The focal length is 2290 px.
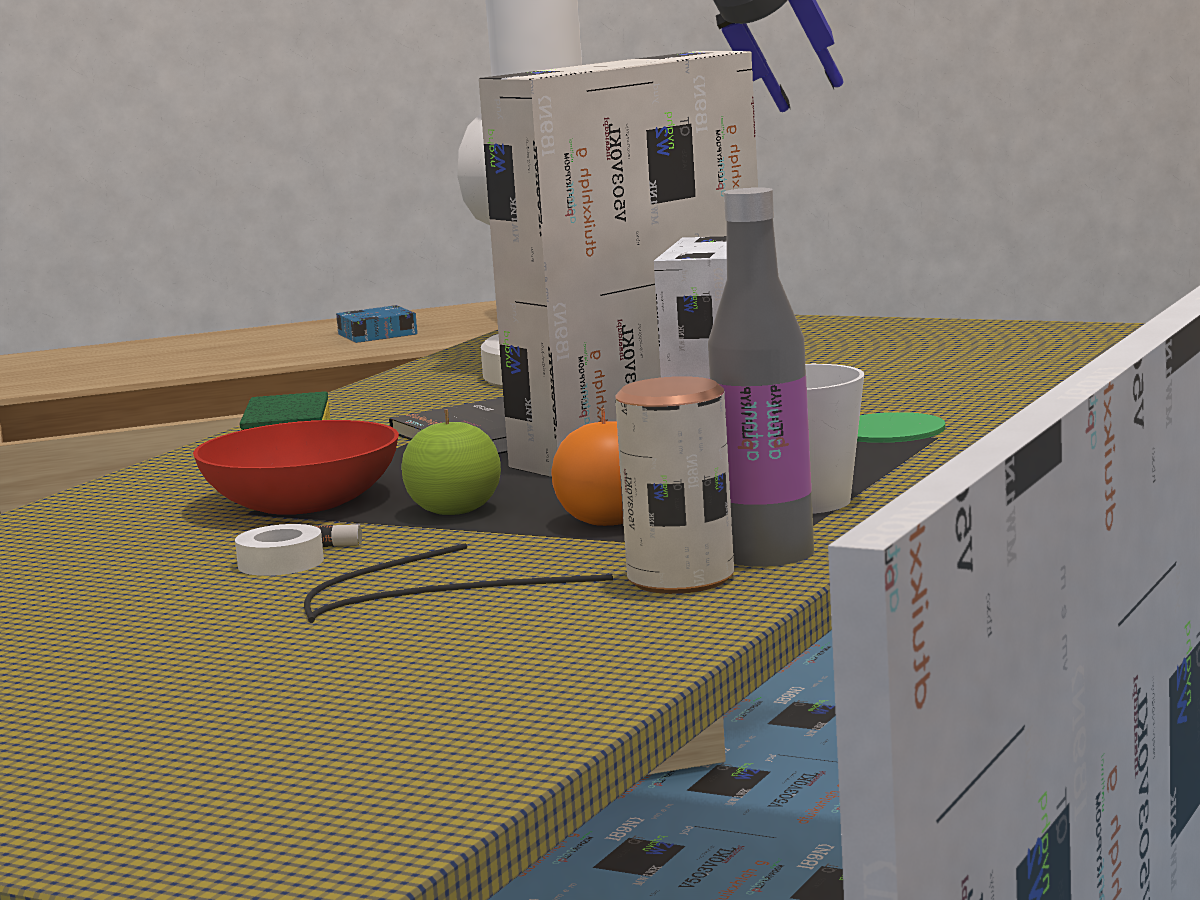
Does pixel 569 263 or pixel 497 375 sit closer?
pixel 569 263

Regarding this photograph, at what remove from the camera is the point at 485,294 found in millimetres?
4645

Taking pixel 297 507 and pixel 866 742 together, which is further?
pixel 297 507

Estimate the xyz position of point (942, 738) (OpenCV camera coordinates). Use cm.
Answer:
(12.4, 10.4, 82.7)

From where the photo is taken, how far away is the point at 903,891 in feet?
2.622

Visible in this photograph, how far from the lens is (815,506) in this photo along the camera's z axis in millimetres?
1542

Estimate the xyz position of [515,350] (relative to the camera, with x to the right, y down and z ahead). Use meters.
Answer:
(-0.062, -0.073, 1.694)

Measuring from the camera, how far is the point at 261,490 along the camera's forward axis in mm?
1598

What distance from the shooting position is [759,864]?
2.564 meters

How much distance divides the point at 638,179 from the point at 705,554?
41.1 cm

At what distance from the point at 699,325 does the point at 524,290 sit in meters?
0.146

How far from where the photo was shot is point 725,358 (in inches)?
55.39

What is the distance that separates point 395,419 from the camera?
1.866m

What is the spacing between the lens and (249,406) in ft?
5.976

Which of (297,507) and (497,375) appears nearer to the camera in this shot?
(297,507)

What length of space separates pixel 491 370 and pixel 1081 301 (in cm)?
319.6

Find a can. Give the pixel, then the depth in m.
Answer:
(675,484), 1.366 m

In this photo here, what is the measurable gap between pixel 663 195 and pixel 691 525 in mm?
413
